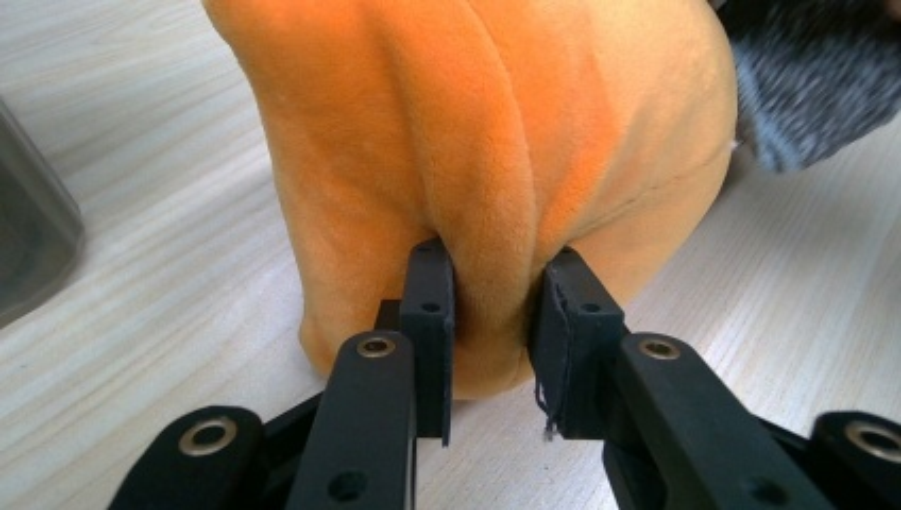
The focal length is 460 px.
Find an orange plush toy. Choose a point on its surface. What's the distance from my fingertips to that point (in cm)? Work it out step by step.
Where the fingertips would meet: at (489, 285), depth ~ 11.4 cm
Orange plush toy: at (508, 126), depth ~ 7.8 cm
Forward = object depth - fingertip depth = 7.8 - 11.4 = -3.6 cm
Right of the fingertips ~ 0.0 cm
Down from the fingertips ~ -2.9 cm
Distance = sqrt(forward**2 + right**2 + down**2) = sqrt((-3.6)**2 + 0.0**2 + (-2.9)**2) = 4.6 cm
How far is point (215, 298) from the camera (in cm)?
15.4
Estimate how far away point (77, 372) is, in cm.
13.5
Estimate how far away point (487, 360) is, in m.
0.10
